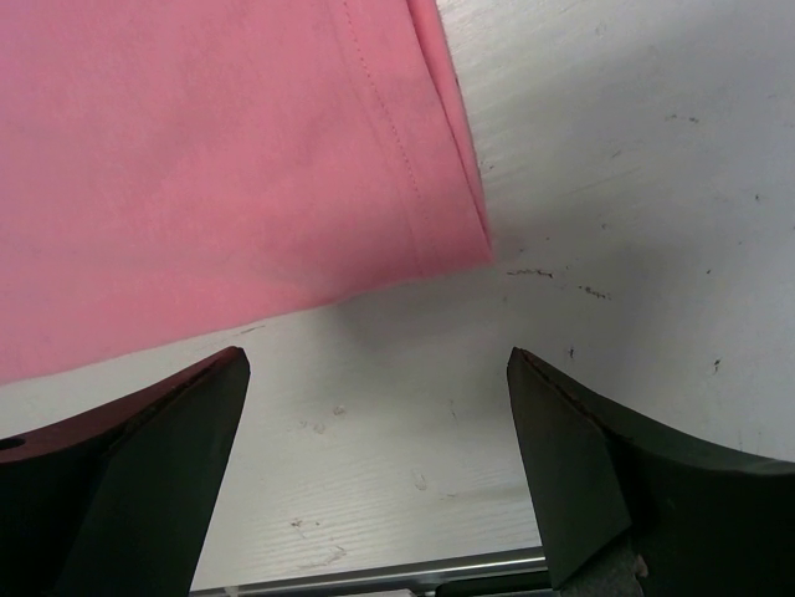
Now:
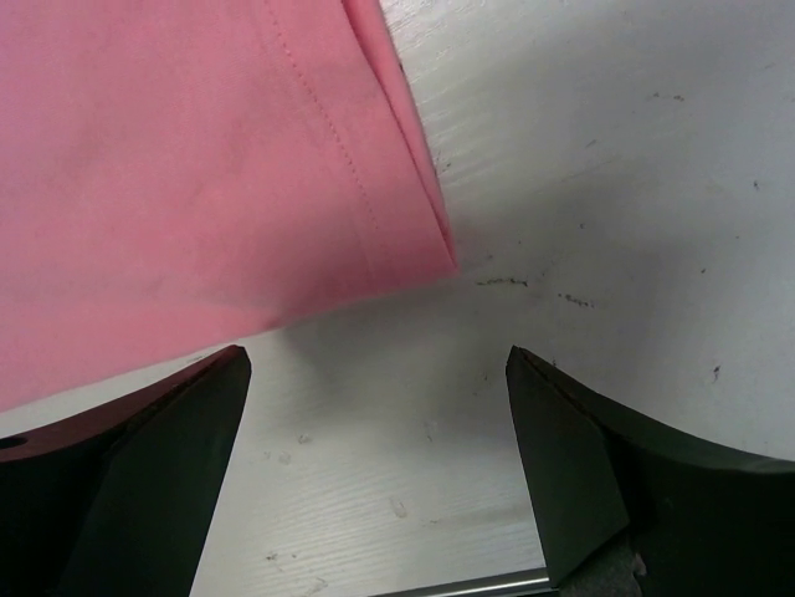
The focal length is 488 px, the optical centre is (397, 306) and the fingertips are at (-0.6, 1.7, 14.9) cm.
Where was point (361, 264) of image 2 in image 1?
[410, 250]
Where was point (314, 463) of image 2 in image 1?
[346, 434]
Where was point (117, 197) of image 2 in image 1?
[199, 180]
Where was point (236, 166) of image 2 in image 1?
[307, 159]
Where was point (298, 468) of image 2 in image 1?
[330, 438]
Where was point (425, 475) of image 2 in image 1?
[447, 450]
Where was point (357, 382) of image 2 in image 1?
[394, 359]
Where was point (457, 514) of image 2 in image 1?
[474, 489]
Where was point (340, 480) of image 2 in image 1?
[368, 452]
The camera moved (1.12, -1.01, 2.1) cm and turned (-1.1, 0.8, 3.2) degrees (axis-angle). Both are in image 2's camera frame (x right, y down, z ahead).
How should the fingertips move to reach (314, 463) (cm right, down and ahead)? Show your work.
In image 1: (346, 434)
Lens distortion: small
Without the rotation = (346, 434) rotated by (1.1, -0.8, -3.2) degrees = (346, 427)
Shift in y = 427 − 463 = -36 px
Pixels from centre = 427 − 306 = 121 px
Depth = (focal length × move down − pixels from centre × move ahead) / shift = (488 × (-1.01) − 121 × 2.1) / (-36) = (-492.88 − 254.1) / (-36) = -746.98 / (-36) = 20.7 cm
Right of the camera = (x − centre x) × depth / focal length = (314 − 397) × 20.7 / 488 = -3.5 cm
Down from the camera = (y − centre y) × depth / focal length = (463 − 306) × 20.7 / 488 = 6.7 cm
Offset = (right, down, depth) − fingertips = (-3.5, 6.7, 20.7) − (-0.6, 1.7, 14.9) = (-2.9, 5.0, 5.8) cm
Between the fingers? no
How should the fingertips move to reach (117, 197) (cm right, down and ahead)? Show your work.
In image 1: (199, 180)
Lens distortion: small
Without the rotation = (199, 180) rotated by (1.1, -0.8, -3.2) degrees = (183, 181)
Shift in x = 183 − 117 = 66 px
Pixels from centre = 183 − 397 = -214 px
Depth = (focal length × move right − pixels from centre × move ahead) / shift = (488 × 1.12 − (-214) × 2.1) / 66 = (546.56 − (-449.4)) / 66 = 995.96 / 66 = 15.1 cm
Right of the camera = (x − centre x) × depth / focal length = (117 − 397) × 15.1 / 488 = -8.7 cm
Down from the camera = (y − centre y) × depth / focal length = (197 − 306) × 15.1 / 488 = -3.4 cm
Offset = (right, down, depth) − fingertips = (-8.7, -3.4, 15.1) − (-0.6, 1.7, 14.9) = (-8.1, -5.1, 0.2) cm
Between the fingers? no
